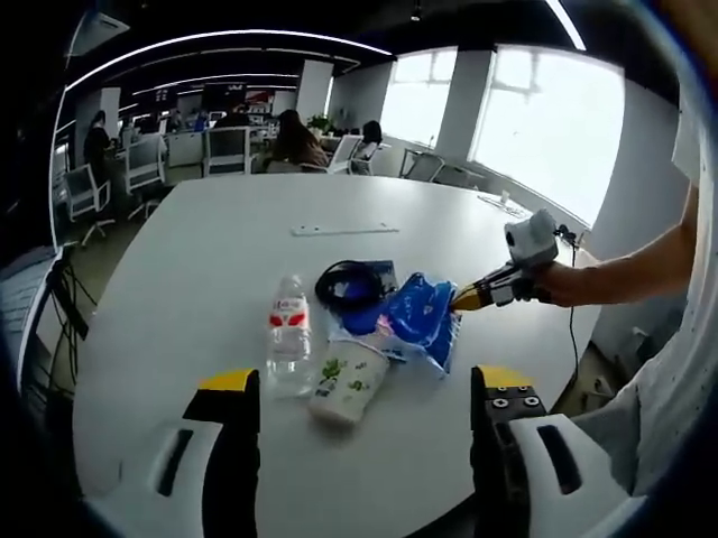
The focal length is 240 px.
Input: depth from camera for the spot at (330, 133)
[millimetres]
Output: 3226 millimetres
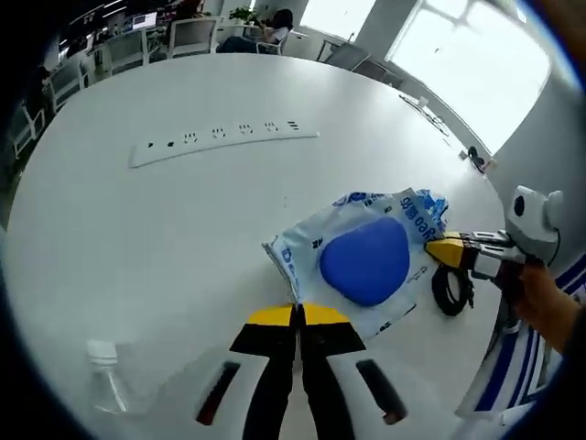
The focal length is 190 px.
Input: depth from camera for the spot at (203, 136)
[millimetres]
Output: 233 millimetres
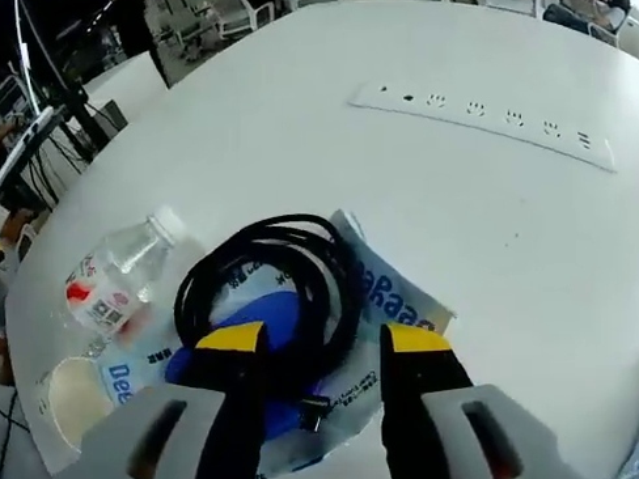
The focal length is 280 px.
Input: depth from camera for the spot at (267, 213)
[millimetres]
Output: 209 millimetres
